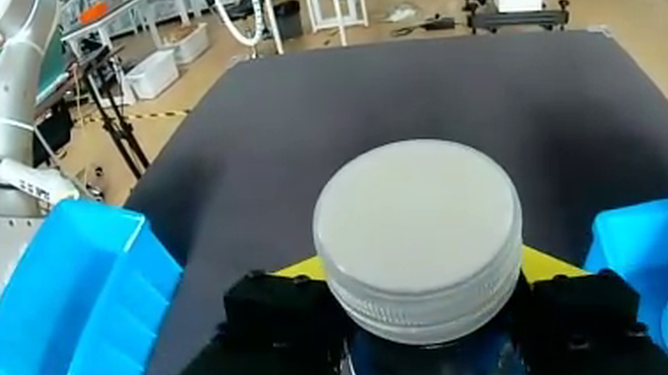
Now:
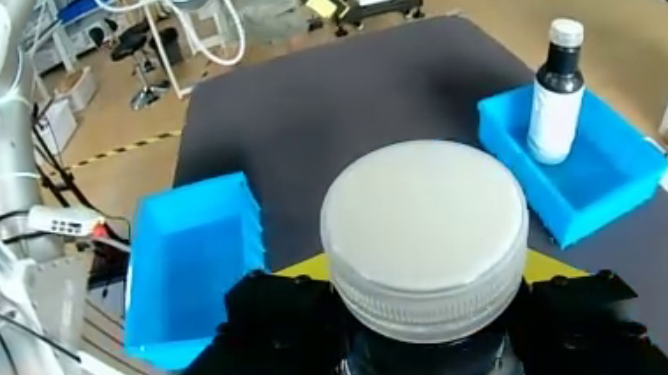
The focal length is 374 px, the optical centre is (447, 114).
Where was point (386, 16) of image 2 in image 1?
[526, 28]
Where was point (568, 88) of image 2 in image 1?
out of view
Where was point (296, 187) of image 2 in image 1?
[247, 250]
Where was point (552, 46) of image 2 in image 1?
out of view
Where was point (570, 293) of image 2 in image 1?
on the gripper
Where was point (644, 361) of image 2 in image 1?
on the gripper
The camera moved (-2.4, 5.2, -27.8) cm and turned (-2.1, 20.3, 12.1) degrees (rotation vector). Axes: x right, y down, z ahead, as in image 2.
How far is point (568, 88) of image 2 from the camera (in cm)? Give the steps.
Match in image 1: out of view, so can't triangulate
Depth ≈ 43.1 cm
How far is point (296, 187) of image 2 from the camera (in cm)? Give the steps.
Match in image 1: (247, 250)
Lens distortion: too large to triangulate
Depth ≈ 48.9 cm
